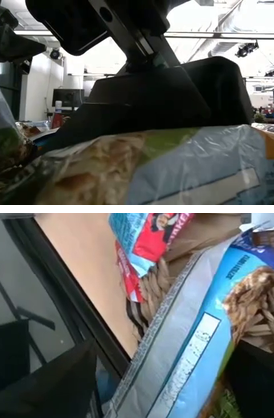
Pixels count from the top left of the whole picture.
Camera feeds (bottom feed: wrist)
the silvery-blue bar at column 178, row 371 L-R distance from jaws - Right by 0.2 cm.
